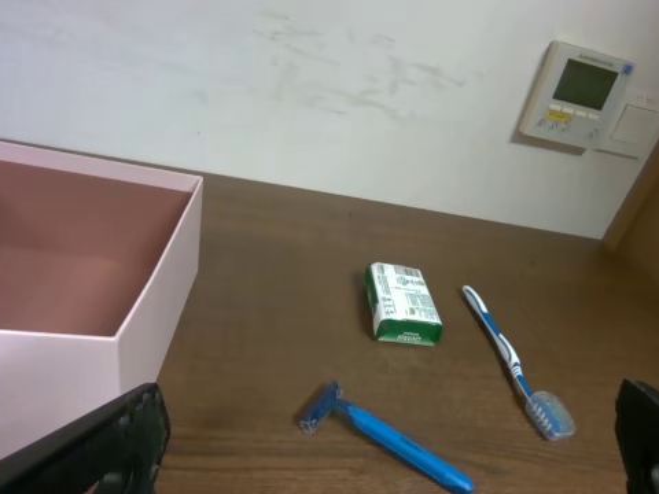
Q1. how to center the jaws on the blue handle at (371, 426)? left or right, up or down, how much
In millimetres, please. Positive means right and up.
A1. (-7, -155)

Q2. How much does the wrist need to advance for the fingertips to be even with the blue handle at (371, 426)? In millimetres, please.
A2. 141

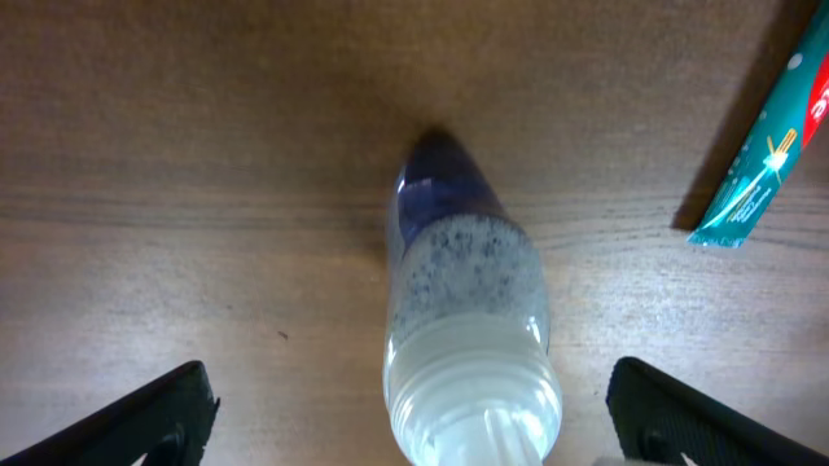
Q3. how to center the jaws on the toothpaste? left or right, up or down, how much
In millimetres, please. Positive means right and up.
A3. (164, 41)

Q4. How much does the wrist need to advance for the fingertips to be even with the toothpaste? In millimetres, please.
A4. 114

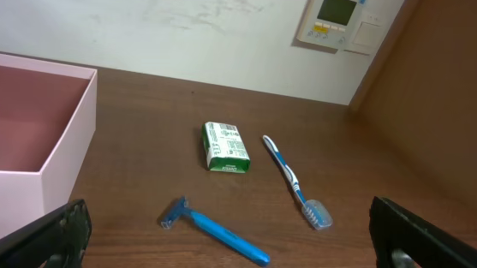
Q5. how to center the jaws on the slim blue handle at (237, 241)? left or right, up or down, how much
In millimetres, please. Count right and up as positive.
A5. (14, -164)

Q6. How much does the wrist need to advance for the fingertips to be even with the slim blue handle at (237, 241)? In millimetres, please.
A6. 130

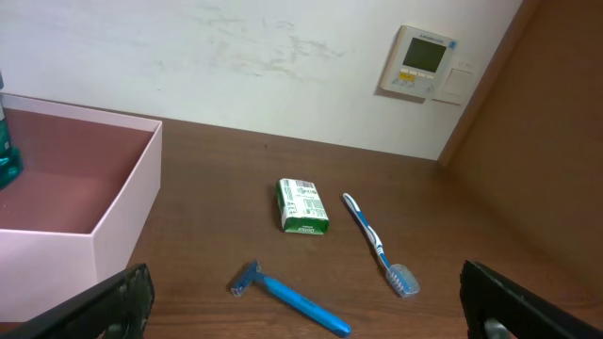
Q7. how to center the jaws on the blue handle at (294, 299)? left or right, up or down, how much
In millimetres, please. Positive means right and up.
A7. (-5, -159)

Q8. How much does the wrist need to advance for the fingertips to be even with the blue handle at (294, 299)? In millimetres, please.
A8. 136

